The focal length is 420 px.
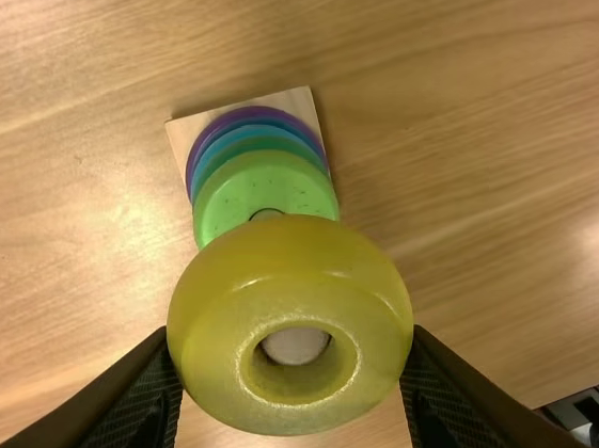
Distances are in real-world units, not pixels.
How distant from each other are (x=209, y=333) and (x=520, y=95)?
10.79 inches

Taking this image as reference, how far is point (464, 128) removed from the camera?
27.1 cm

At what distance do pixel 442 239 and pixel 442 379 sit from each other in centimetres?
23.0

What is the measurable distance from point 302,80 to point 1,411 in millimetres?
303

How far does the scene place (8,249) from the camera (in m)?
0.251

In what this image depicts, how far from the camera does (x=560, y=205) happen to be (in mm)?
300

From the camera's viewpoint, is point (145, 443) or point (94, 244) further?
point (94, 244)

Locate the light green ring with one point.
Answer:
[232, 196]

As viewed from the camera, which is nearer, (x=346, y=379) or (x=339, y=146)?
(x=346, y=379)

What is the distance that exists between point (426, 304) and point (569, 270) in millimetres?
114

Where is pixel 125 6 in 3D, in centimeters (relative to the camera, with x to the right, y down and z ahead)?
(-9.5, -11.8, 21.9)

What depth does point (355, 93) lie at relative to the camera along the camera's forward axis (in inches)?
9.97

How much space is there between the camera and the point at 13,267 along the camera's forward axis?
10.05 inches

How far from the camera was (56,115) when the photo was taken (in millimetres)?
231

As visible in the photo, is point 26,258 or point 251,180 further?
point 26,258

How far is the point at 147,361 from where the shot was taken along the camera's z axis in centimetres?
7.7

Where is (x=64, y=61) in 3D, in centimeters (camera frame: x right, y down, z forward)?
(-13.0, -9.0, 22.3)

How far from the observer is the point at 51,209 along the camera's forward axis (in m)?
0.248

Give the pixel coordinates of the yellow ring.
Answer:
(216, 308)
